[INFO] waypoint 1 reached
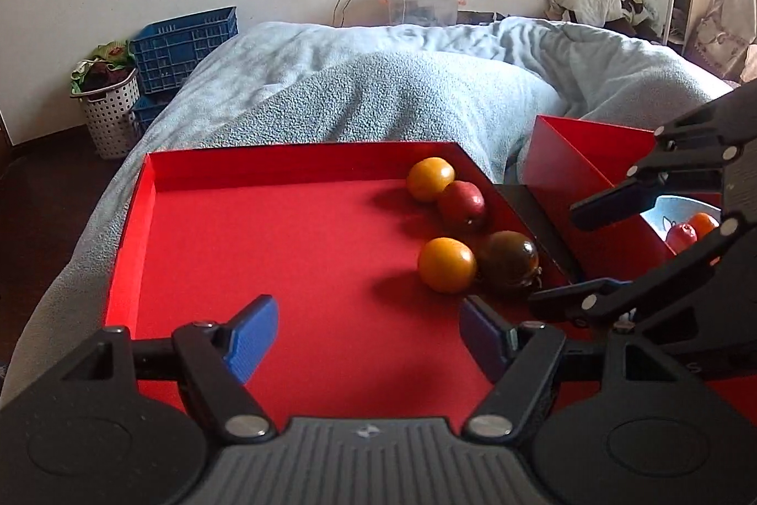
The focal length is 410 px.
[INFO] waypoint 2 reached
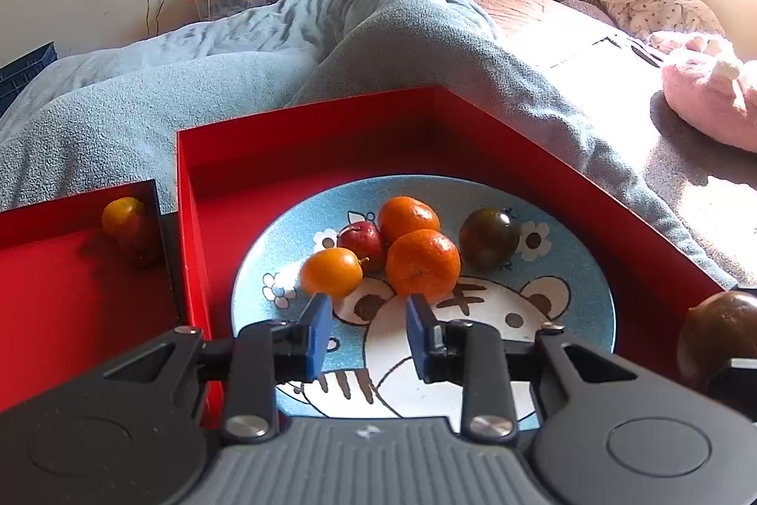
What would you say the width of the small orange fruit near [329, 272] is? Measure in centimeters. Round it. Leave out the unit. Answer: 3
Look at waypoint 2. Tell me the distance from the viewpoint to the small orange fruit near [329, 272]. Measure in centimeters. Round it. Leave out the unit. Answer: 22
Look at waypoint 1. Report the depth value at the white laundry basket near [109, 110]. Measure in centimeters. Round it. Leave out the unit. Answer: 143
